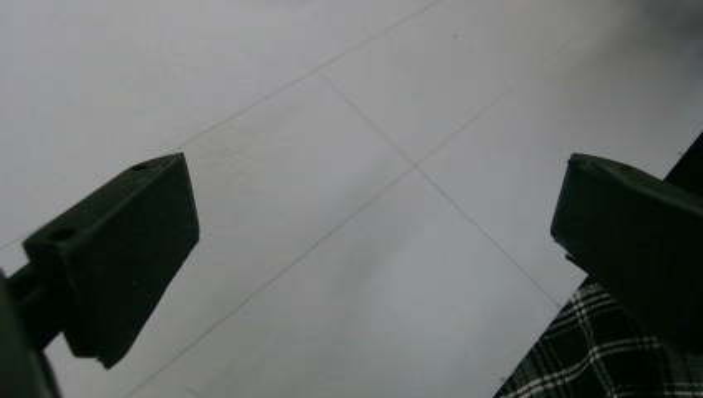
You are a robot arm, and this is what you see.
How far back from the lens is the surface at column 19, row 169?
186 mm
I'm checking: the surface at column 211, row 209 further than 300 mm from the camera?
no
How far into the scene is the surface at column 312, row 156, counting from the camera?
209 mm
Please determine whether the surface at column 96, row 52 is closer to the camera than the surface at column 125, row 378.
no
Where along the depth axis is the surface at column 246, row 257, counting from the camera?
180 mm
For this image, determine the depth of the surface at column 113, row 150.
197 mm
